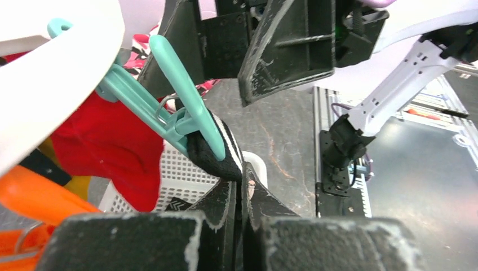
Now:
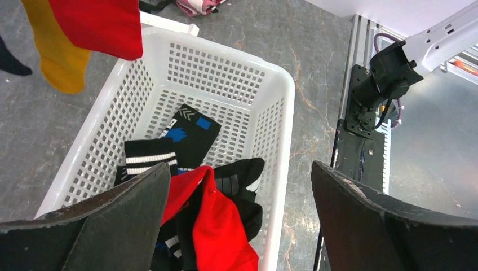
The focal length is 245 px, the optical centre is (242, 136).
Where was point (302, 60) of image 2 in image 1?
[274, 135]
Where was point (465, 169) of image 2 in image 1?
[445, 208]
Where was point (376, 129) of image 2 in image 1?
[352, 186]
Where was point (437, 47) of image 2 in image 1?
[372, 116]
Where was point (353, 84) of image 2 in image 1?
[322, 149]
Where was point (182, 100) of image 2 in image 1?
[172, 193]
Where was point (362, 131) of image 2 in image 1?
[339, 190]
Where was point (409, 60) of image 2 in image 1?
[356, 129]
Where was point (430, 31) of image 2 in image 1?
[363, 104]
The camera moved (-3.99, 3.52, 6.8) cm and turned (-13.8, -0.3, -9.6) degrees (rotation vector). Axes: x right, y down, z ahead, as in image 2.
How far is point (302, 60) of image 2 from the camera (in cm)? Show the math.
In image 1: (274, 135)
Lens distortion: small
Corrected for the turn = (274, 135) rotated by (13.8, 0.3, 9.6) degrees = (281, 81)
Disparity in x = 281 - 302 = -21 px
Pixels from centre = 281 - 242 = 39 px
Depth = (focal length · move right - pixels from centre · move ahead) / disparity = (245 · (-3.99) - 39 · 6.8) / (-21) = (-977.55 - 265.2) / (-21) = -1242.75 / (-21) = 59.2 cm
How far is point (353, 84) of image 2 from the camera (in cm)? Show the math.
In image 1: (322, 149)
Lens distortion: small
Corrected for the turn = (322, 149) rotated by (13.8, 0.3, 9.6) degrees = (326, 103)
Disparity in x = 326 - 353 = -27 px
Pixels from centre = 326 - 242 = 84 px
Depth = (focal length · move right - pixels from centre · move ahead) / disparity = (245 · (-3.99) - 84 · 6.8) / (-27) = (-977.55 - 571.2) / (-27) = -1548.75 / (-27) = 57.4 cm
